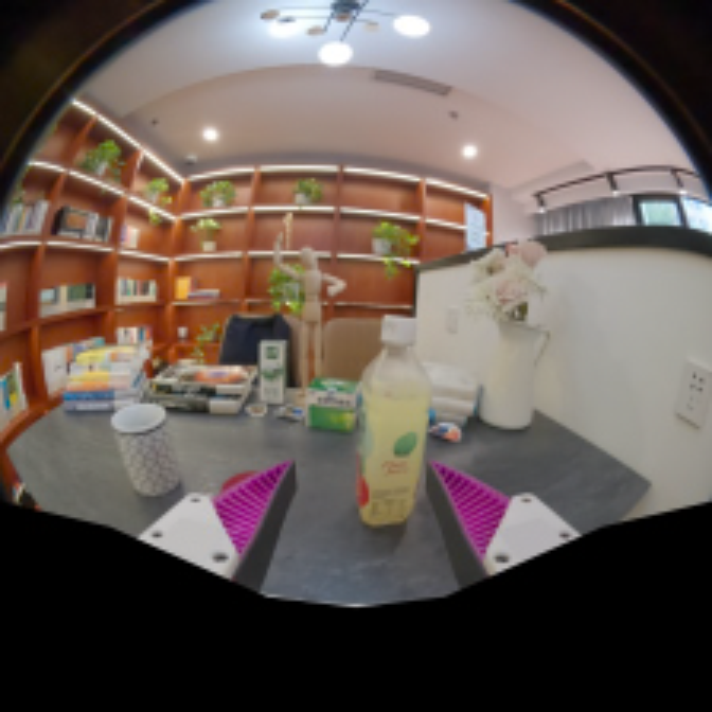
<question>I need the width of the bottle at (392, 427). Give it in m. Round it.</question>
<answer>approximately 0.06 m</answer>
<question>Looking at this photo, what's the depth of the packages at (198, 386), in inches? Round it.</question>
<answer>approximately 21 in</answer>
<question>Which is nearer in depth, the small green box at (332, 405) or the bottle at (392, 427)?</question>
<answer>the bottle</answer>
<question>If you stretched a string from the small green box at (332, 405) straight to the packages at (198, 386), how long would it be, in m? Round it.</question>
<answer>approximately 0.30 m</answer>
